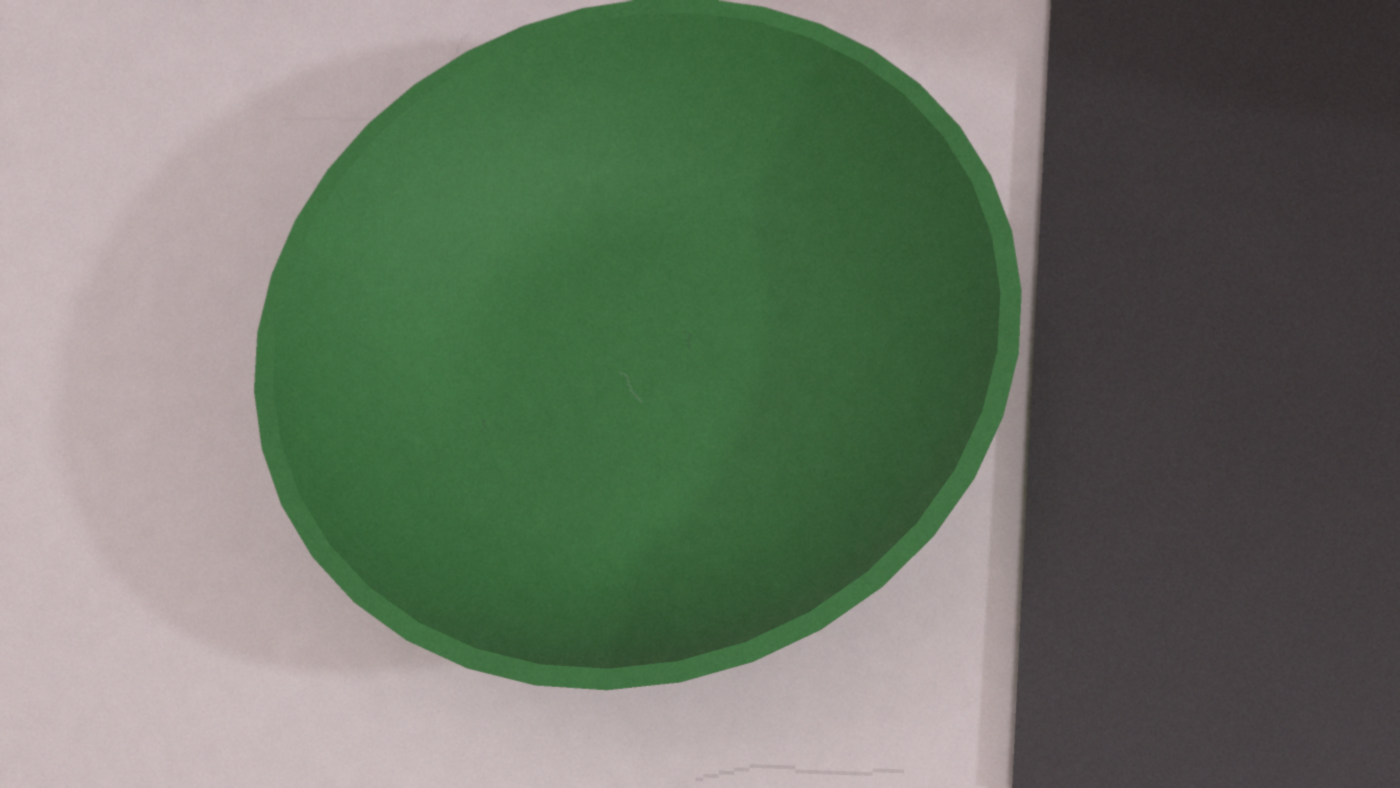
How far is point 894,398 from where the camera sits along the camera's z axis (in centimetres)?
27.4

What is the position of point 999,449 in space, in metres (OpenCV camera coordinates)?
(0.045, 0.008, 0.276)

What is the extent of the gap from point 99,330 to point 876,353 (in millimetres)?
134

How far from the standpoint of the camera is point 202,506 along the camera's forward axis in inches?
11.60

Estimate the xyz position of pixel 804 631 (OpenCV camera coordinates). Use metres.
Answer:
(0.014, 0.032, 0.243)

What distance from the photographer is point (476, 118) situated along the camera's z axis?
0.297 m

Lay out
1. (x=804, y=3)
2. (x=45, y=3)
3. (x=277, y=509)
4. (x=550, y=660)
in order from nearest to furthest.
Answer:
(x=550, y=660) < (x=277, y=509) < (x=804, y=3) < (x=45, y=3)

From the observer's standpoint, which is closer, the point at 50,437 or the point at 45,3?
the point at 50,437

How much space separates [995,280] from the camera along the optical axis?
0.262 meters

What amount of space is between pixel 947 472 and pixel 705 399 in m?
0.047

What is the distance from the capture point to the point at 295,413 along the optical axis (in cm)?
27.4

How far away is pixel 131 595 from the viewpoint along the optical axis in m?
0.290

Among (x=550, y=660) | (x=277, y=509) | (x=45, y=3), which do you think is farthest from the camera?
(x=45, y=3)

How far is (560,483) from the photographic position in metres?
0.281

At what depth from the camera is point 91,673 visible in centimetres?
28.5

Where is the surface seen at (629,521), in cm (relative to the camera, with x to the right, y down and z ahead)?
(-1.1, 1.9, 27.7)

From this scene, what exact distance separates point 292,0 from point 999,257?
0.495 feet

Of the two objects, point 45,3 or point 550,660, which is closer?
point 550,660

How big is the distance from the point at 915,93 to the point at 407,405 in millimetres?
93

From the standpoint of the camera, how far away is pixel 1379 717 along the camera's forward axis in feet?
0.811

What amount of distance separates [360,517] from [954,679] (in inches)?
3.54

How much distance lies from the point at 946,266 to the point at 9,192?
0.564 feet

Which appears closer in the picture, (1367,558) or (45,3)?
(1367,558)
